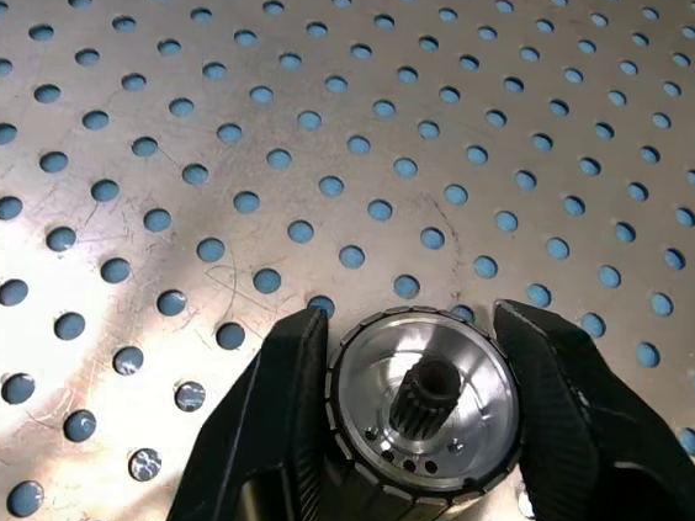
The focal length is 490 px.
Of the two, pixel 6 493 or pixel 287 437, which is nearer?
pixel 287 437

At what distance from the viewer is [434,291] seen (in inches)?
4.76

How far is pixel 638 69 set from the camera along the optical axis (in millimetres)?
165

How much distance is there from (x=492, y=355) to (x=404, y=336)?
0.016 metres

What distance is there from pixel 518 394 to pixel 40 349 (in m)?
0.099

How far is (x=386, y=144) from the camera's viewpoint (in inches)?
5.41

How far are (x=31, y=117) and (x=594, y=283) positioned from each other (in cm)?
15.6

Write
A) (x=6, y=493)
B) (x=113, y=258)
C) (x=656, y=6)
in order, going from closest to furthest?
(x=6, y=493) < (x=113, y=258) < (x=656, y=6)

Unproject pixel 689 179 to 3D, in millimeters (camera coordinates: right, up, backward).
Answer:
(105, 25, -147)

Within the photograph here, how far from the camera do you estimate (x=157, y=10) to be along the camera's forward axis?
149mm

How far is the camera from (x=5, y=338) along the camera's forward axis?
0.344ft

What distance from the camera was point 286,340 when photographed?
0.271 feet

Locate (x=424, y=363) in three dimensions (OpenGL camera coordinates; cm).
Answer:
(1.3, -1.7, -8.0)

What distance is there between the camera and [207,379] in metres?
0.106

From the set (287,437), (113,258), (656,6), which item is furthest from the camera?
(656,6)

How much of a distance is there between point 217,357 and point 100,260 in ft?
0.122

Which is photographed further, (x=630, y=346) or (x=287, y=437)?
(x=630, y=346)

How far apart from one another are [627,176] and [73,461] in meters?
0.161

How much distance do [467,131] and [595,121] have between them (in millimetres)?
44

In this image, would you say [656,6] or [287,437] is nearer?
[287,437]

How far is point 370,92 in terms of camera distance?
145 millimetres

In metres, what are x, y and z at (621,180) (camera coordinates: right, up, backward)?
(0.081, 0.024, -0.143)

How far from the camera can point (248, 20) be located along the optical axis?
0.497 feet
